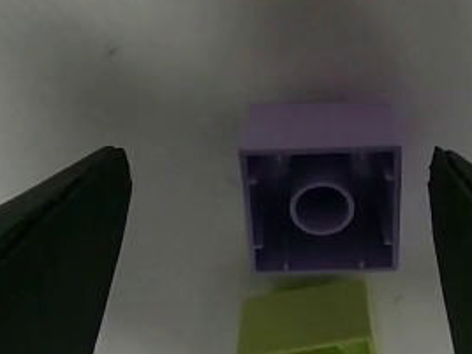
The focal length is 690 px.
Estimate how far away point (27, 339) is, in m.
0.096
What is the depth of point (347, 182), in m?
0.139
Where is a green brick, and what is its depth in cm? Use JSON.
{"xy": [303, 349], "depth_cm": 15.7}
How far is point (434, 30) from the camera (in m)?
0.147
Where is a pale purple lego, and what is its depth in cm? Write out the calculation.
Location: (319, 162)
Endpoints: (319, 104), (323, 270)
Size in the image = √((323 - 319)² + (270 - 104)²) = 166 px
Actual size ≈ 3.5 cm
Distance = focal length × actual size / size in the image = 690 × 3.5 / 166 = 14.5 cm
